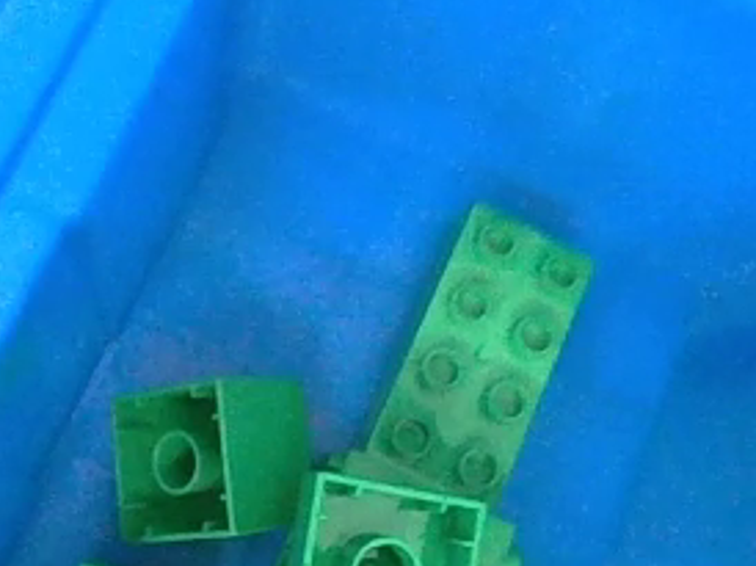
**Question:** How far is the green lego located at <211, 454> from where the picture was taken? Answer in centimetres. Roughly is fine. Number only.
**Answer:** 22

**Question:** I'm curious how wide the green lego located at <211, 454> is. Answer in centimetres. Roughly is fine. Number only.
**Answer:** 4

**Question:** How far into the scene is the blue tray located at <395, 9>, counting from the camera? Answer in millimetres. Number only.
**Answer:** 209

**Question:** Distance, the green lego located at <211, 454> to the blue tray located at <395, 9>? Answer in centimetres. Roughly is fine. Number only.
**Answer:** 10

